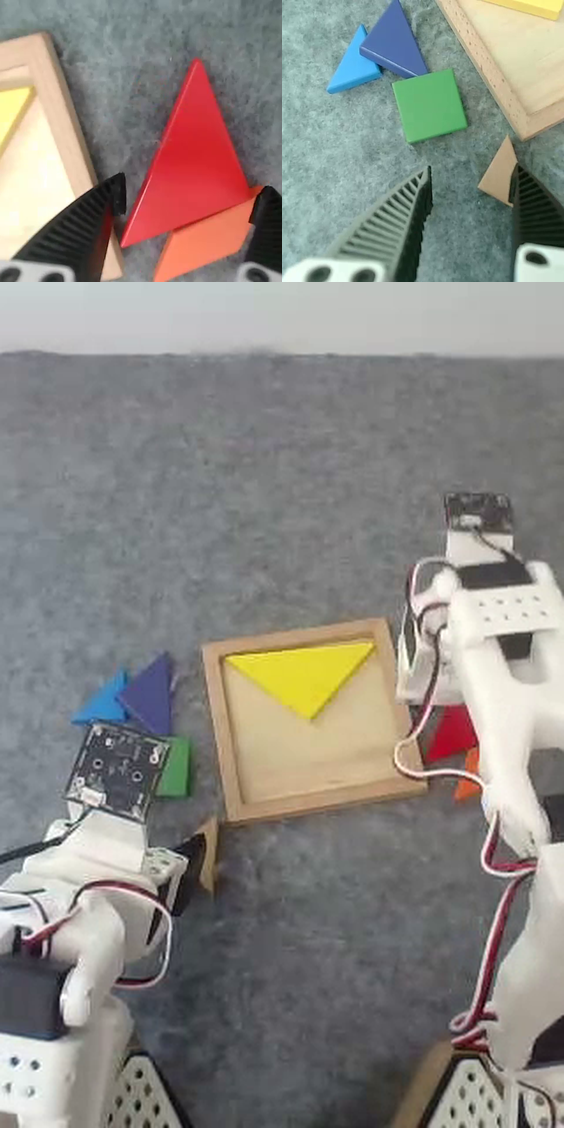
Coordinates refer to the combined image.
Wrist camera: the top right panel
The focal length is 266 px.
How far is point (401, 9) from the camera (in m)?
0.15
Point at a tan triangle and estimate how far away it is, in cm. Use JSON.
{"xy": [498, 173], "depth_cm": 13.1}
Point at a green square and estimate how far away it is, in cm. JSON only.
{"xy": [429, 105], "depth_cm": 13.1}
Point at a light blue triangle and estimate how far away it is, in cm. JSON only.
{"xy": [352, 65], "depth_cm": 14.8}
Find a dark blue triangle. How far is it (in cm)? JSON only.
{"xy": [393, 44], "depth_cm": 14.5}
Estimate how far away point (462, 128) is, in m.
0.13
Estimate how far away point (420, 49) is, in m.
0.15
